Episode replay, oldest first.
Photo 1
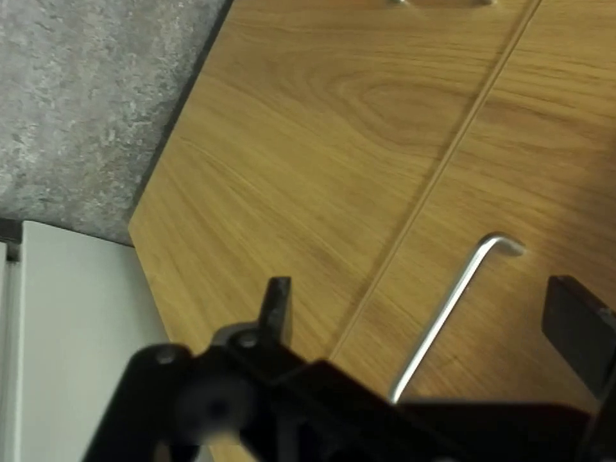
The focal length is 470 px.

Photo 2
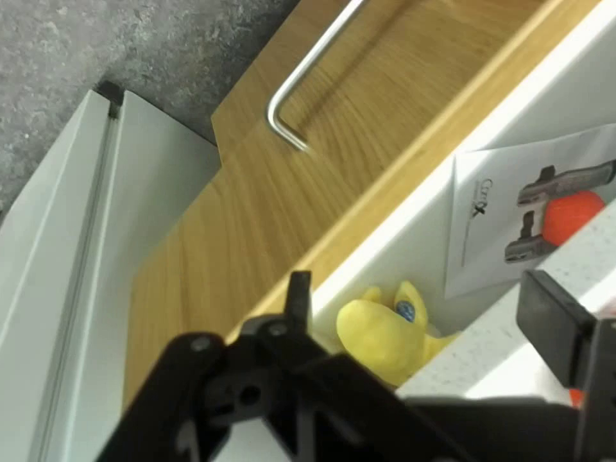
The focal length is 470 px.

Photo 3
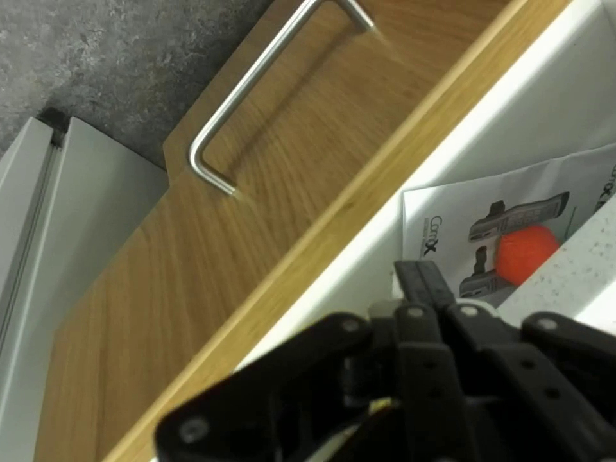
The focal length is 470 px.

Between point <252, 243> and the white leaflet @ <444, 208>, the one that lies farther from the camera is the white leaflet @ <444, 208>.
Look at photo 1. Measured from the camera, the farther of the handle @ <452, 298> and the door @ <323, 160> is the door.
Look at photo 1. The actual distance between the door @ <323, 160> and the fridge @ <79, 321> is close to 470mm.
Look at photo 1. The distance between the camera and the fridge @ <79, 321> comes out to 677mm.
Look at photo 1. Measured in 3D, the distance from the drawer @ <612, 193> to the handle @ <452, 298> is 90mm.
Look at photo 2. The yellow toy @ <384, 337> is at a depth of 381mm.
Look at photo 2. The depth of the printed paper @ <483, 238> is 391mm.
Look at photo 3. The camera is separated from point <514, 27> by 157mm.
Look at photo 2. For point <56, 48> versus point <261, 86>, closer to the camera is point <261, 86>.
